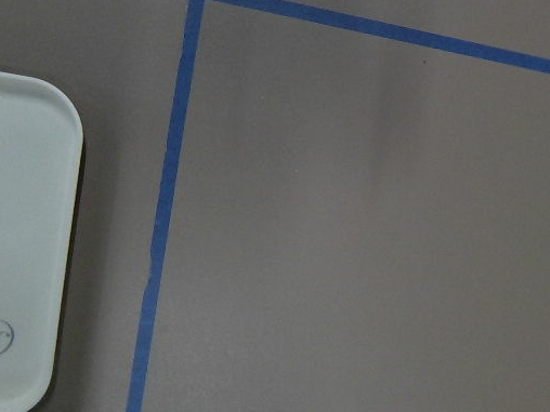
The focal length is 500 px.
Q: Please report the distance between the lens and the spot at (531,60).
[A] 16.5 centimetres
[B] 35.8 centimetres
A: B
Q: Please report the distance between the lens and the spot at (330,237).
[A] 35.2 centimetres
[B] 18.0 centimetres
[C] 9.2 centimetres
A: A
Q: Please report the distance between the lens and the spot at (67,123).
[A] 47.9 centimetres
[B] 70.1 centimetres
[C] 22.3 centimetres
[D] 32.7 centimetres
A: D
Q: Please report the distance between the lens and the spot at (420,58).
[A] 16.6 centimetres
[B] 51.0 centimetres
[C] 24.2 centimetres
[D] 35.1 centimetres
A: D
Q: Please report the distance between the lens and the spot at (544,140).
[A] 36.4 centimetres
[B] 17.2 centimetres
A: A
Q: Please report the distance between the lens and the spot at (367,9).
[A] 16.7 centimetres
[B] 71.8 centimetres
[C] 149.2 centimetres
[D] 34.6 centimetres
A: D
